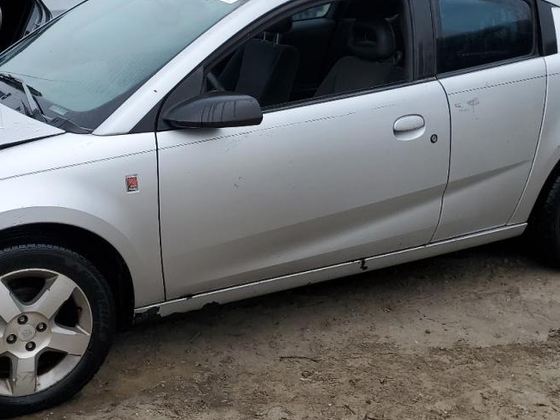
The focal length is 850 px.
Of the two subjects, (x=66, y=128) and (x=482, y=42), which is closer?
(x=66, y=128)

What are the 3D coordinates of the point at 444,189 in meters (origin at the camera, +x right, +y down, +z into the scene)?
(0.75, -0.10, 4.03)

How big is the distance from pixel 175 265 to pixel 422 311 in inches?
58.8

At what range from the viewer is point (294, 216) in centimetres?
361

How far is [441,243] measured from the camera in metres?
4.19

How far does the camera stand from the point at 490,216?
14.1 feet

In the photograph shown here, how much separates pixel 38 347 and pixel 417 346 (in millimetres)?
1765

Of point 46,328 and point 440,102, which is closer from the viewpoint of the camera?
point 46,328

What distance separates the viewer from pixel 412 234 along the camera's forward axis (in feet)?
13.2

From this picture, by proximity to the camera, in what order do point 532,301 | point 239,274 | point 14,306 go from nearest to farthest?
point 14,306 < point 239,274 < point 532,301

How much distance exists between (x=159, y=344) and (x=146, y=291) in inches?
22.9

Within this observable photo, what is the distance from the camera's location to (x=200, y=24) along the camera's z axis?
11.7 ft

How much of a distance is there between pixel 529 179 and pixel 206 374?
188cm

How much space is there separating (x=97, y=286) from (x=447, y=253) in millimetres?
2231

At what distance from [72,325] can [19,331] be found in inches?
9.5

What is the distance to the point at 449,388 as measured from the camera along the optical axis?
11.9ft

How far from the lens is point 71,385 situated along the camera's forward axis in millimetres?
3274

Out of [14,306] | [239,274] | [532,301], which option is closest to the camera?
[14,306]

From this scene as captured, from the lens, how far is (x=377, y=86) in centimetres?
384

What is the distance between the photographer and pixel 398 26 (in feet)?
12.9

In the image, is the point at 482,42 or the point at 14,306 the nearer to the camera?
the point at 14,306

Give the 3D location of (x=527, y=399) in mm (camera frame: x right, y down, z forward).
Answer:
(1003, 774, 3585)

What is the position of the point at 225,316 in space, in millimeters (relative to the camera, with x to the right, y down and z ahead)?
(-269, 524, 4177)
